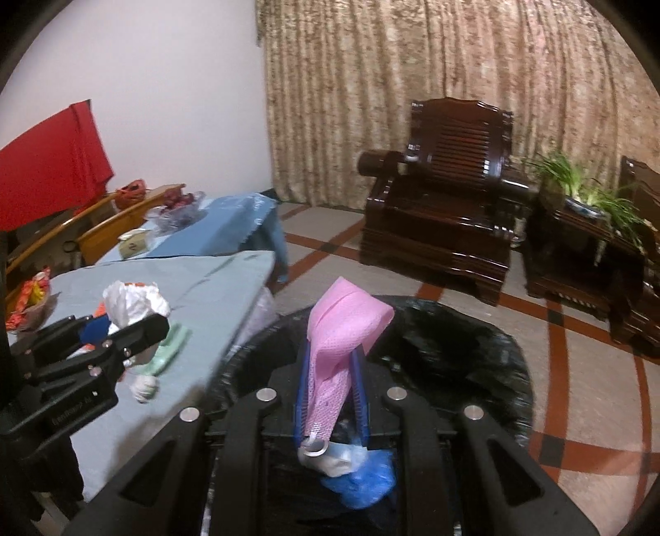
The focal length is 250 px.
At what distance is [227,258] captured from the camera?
0.538m

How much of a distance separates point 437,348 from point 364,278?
3.345 ft

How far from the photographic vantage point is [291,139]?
87.27 inches

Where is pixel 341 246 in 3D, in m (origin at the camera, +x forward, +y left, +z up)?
(1.654, -0.075, 0.230)

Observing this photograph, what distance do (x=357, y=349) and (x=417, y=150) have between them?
170.5 cm

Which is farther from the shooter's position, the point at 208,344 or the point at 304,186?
the point at 304,186

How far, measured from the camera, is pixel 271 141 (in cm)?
235.2

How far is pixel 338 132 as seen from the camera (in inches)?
76.76

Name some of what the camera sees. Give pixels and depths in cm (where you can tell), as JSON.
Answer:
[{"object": "pale green rubber glove", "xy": [164, 355], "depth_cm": 30.9}, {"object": "black plastic bag", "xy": [495, 355], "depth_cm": 22.8}, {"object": "folded pink mesh cloth", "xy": [340, 342]}]

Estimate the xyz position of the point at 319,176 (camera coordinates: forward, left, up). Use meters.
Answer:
(2.272, 0.099, 1.000)

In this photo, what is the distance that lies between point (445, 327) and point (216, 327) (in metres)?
0.326

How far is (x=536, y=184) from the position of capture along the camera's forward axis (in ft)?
3.679

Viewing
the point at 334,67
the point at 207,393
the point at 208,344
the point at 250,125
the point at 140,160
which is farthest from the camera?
the point at 250,125

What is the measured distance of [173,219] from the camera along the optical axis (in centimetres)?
76.9

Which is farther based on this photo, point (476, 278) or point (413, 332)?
point (476, 278)

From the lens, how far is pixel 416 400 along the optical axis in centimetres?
7.3

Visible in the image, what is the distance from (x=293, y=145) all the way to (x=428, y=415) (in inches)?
102.66

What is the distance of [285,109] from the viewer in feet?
6.772
